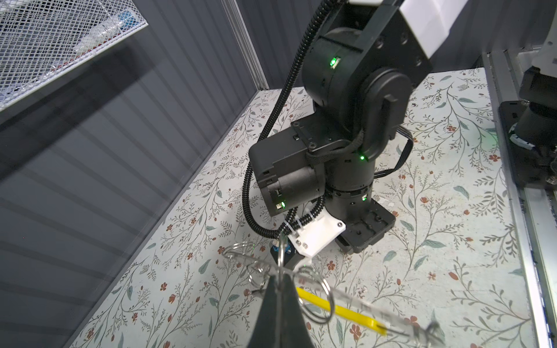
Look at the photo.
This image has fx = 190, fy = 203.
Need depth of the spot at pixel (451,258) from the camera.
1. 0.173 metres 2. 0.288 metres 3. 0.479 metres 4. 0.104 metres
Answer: 2
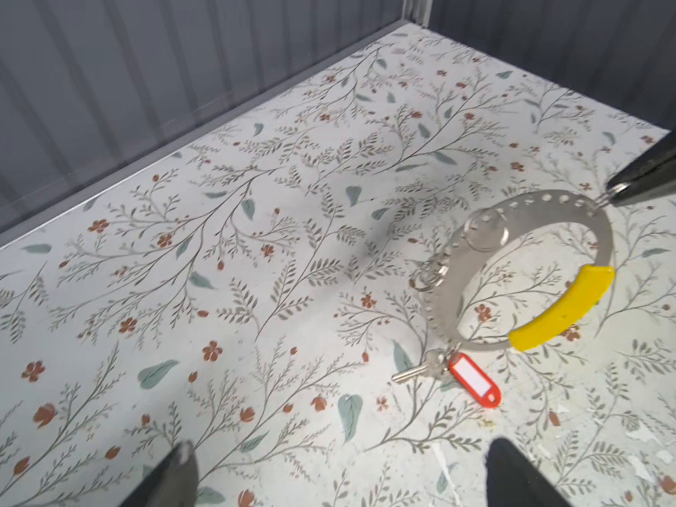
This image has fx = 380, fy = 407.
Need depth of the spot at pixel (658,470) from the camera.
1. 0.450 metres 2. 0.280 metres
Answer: 2
